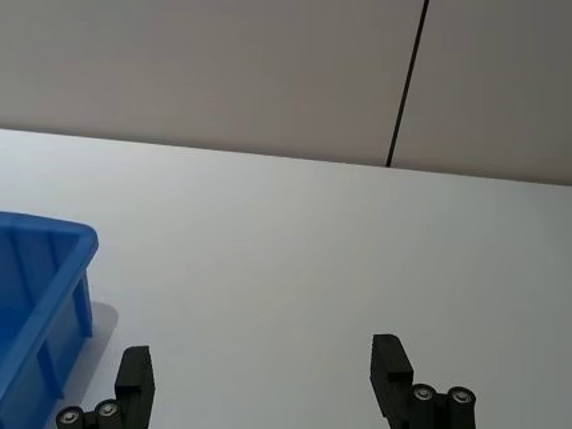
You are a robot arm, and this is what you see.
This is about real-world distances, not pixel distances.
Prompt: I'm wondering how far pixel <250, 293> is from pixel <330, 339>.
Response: About 6.6 cm

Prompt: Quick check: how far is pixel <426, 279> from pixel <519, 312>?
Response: About 6.8 cm

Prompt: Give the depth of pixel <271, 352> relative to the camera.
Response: About 33.5 cm

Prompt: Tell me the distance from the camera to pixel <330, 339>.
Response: About 34.9 cm

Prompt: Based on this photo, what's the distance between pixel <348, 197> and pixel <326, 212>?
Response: About 3.5 cm

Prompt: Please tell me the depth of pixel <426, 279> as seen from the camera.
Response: About 40.9 cm

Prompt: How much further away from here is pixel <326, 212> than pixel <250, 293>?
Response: About 9.0 cm

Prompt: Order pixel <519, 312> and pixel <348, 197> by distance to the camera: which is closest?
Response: Pixel <519, 312>

